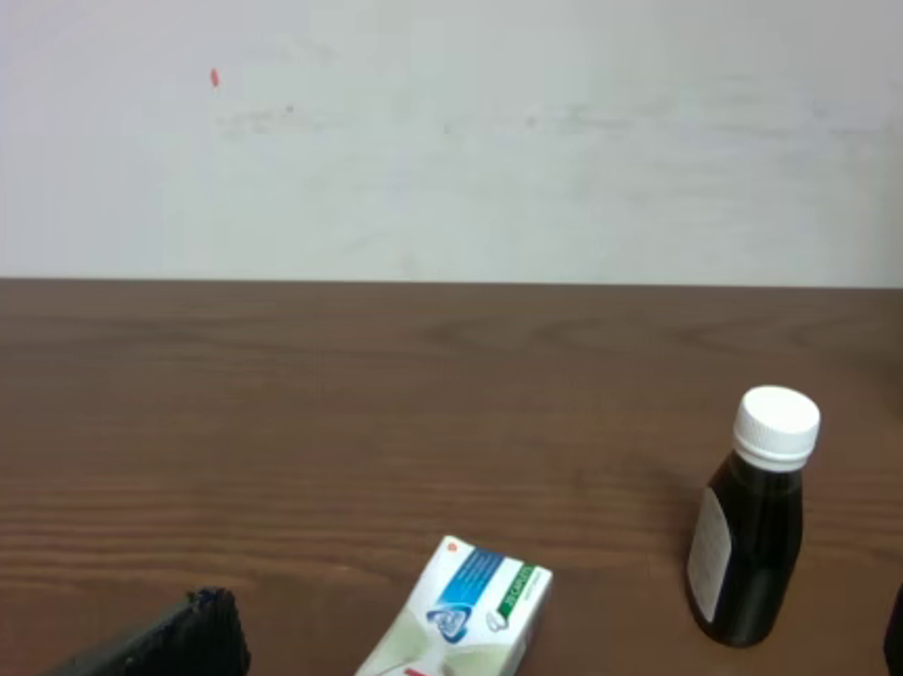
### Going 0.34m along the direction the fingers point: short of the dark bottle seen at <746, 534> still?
no

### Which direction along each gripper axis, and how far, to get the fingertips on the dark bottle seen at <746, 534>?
right 78mm, down 101mm, forward 143mm

